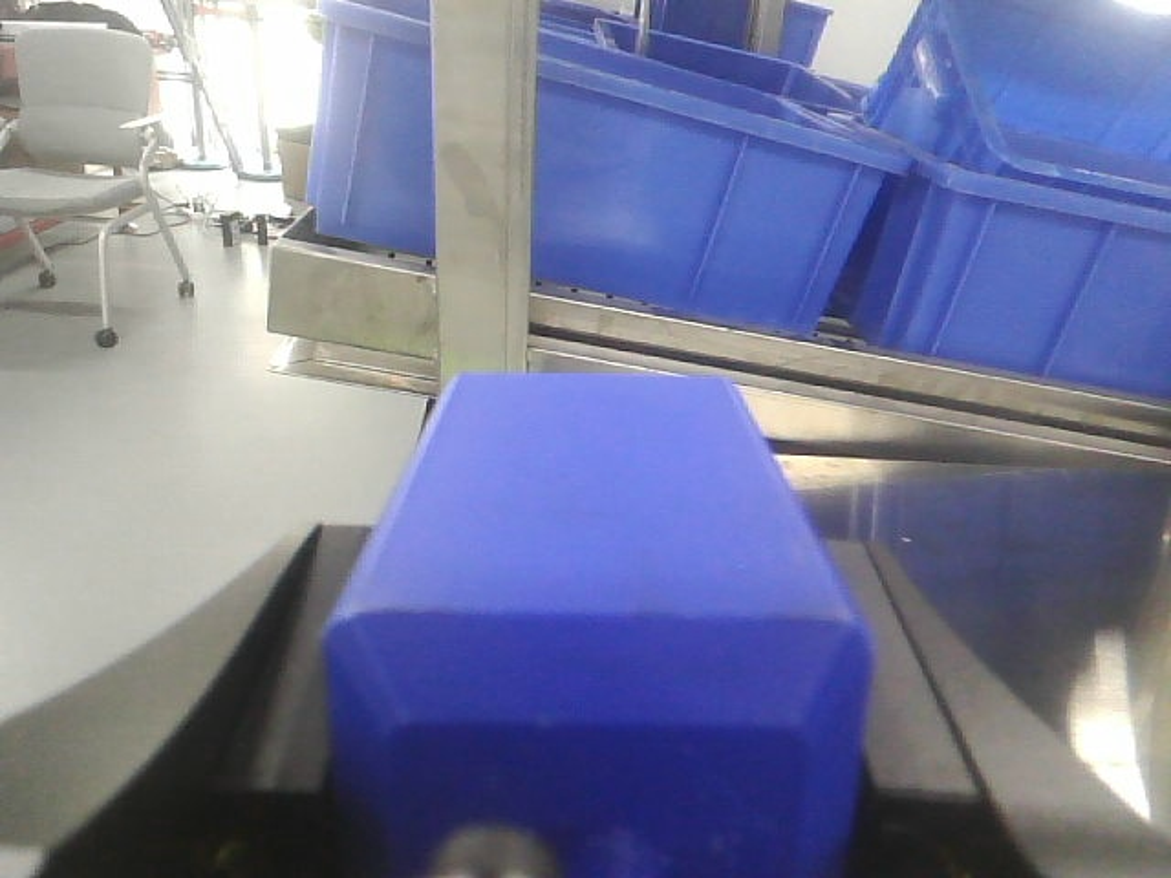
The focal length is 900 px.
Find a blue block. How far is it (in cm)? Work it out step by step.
Position in the image: (595, 606)
Opposite edges: (326, 625), (864, 625)
Span in the image = 864 - 326 = 538 px
Physical span: about 4.2 cm
Depth = focal length * physical span / span in the image = 900 * 4.2 / 538 = 7.0 cm
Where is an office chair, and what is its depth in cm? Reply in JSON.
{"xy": [74, 110], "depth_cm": 268.6}
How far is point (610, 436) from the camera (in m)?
0.104
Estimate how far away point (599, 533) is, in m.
0.084
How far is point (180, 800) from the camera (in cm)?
7.1
